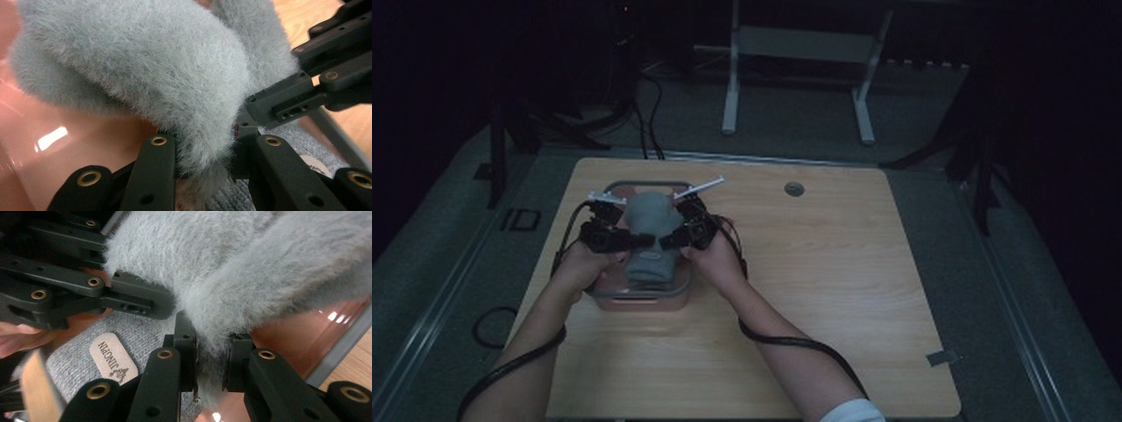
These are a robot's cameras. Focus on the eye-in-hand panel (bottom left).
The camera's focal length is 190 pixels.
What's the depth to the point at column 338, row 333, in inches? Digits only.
5.7

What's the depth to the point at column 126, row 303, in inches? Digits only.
4.0

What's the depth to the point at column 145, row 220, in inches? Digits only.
3.8

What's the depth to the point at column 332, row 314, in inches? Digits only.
5.8

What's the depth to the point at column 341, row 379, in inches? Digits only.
5.4

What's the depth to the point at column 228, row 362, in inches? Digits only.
3.1

